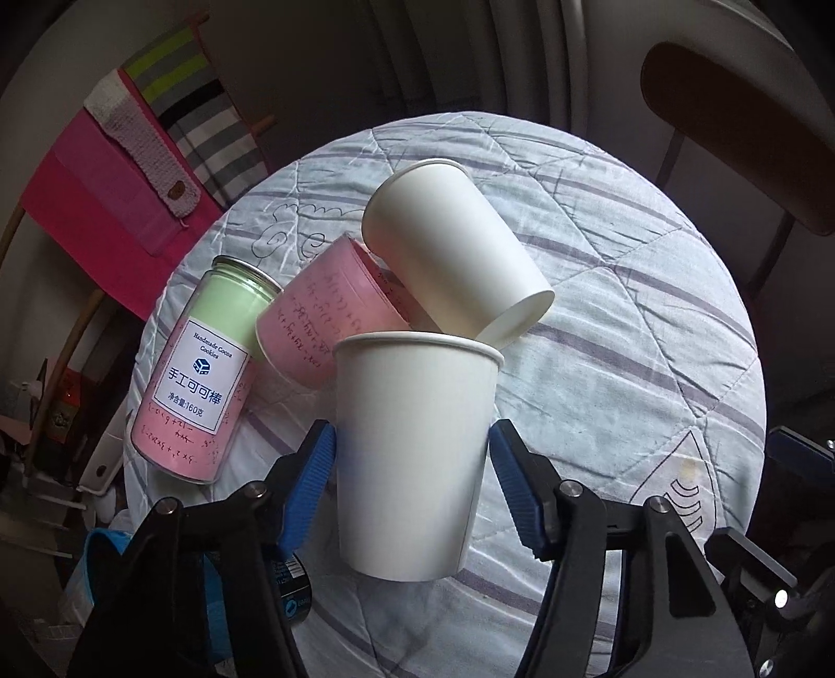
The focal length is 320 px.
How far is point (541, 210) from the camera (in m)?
0.19
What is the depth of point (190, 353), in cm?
14.4
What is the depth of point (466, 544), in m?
0.10
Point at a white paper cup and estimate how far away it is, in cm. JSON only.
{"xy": [416, 396], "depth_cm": 9.8}
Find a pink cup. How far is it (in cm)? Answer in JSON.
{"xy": [343, 295], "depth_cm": 13.9}
